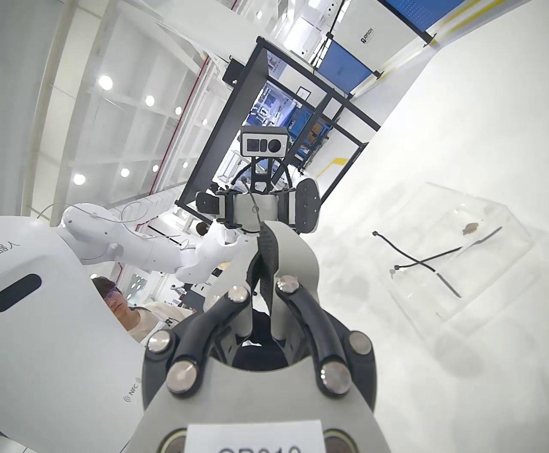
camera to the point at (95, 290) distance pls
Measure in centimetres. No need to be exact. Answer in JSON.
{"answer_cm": 35}
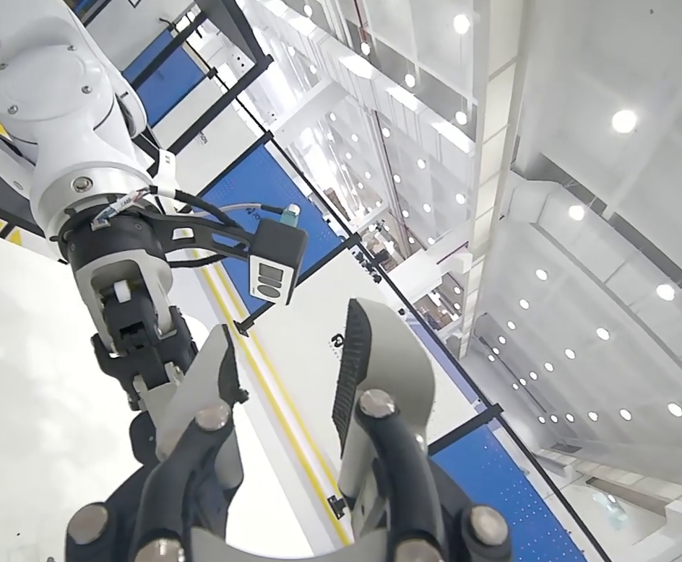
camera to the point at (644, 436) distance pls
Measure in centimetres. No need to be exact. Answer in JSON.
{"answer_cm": 413}
